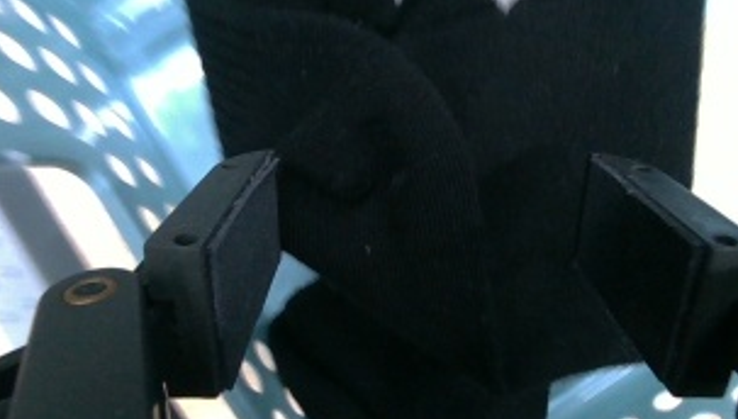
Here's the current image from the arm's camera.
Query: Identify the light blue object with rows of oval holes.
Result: It is a plastic basket, like one used for laundry.
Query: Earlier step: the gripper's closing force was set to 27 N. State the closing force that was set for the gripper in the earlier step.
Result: The gripper's closing force was set to 27 N.
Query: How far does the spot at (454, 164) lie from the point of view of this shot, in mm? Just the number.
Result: 122
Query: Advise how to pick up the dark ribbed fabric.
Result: Pinch a fold of the cloth firmly between the jaws and lift slowly so that it doesn't snag or drag other items along.
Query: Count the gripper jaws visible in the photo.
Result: Two jaws
